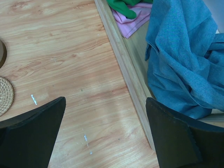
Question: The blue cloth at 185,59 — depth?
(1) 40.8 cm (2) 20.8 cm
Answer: 2

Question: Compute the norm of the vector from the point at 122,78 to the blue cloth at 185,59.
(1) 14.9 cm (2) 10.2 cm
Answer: 1

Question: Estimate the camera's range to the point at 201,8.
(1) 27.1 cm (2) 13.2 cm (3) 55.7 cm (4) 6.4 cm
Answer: 1

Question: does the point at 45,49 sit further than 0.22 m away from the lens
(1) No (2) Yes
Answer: 2

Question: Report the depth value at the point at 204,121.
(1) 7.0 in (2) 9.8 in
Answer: 2

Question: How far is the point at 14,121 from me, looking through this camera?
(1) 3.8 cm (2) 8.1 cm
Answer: 2

